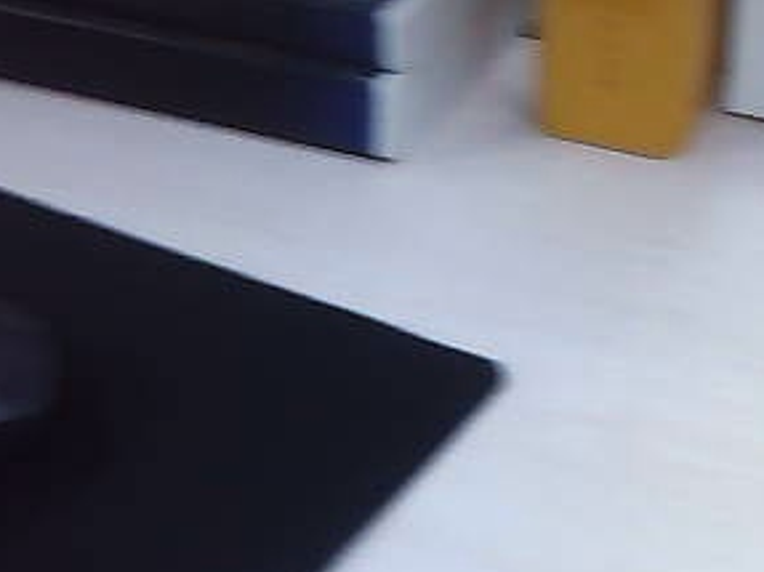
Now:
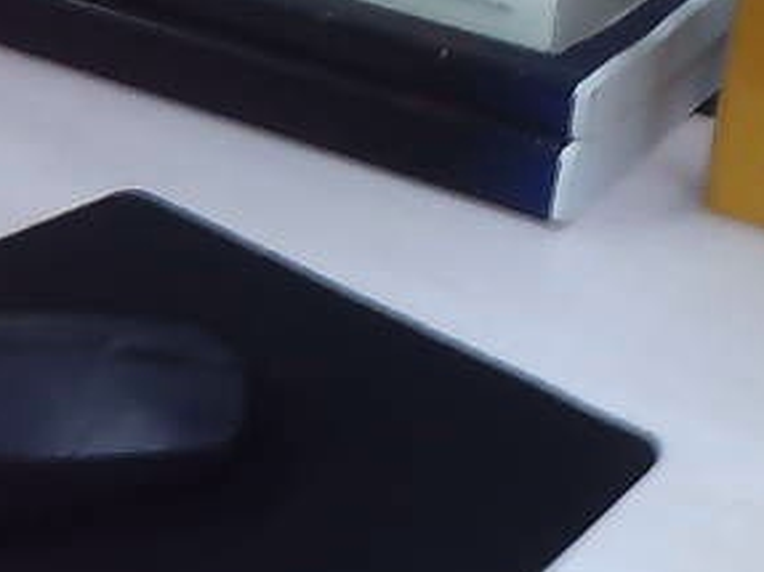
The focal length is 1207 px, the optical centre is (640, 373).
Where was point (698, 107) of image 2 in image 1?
[522, 30]
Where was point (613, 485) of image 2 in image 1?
[456, 414]
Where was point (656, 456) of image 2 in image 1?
[500, 380]
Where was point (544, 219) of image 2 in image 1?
[372, 157]
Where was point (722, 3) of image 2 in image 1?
out of view
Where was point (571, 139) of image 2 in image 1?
[389, 72]
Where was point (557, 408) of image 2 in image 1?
[394, 344]
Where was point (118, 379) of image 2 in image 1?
out of view
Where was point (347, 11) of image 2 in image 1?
out of view
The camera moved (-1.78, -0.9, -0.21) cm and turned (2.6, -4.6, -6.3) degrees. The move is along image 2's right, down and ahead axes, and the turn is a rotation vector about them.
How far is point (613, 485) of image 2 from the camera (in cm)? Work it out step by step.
Match in image 1: (456, 414)
Lens distortion: small
With the camera's turn undone = (456, 414) rotated by (-2.6, 4.6, 6.3) degrees = (547, 453)
Disparity in x = 547 - 613 = -66 px
Pixels from centre = 547 - 640 = -93 px
Depth = (focal length · move right - pixels from centre · move ahead) / disparity = (1207 · (-1.78) - (-93) · (-0.21)) / (-66) = (-2148.46 - 19.53) / (-66) = -2167.99 / (-66) = 32.8 cm
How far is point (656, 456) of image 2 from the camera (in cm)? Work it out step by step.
Match in image 1: (500, 380)
Lens distortion: small
With the camera's turn undone = (500, 380) rotated by (-2.6, 4.6, 6.3) degrees = (594, 425)
Disparity in x = 594 - 656 = -62 px
Pixels from centre = 594 - 640 = -46 px
Depth = (focal length · move right - pixels from centre · move ahead) / disparity = (1207 · (-1.78) - (-46) · (-0.21)) / (-62) = (-2148.46 - 9.66) / (-62) = -2158.12 / (-62) = 34.8 cm
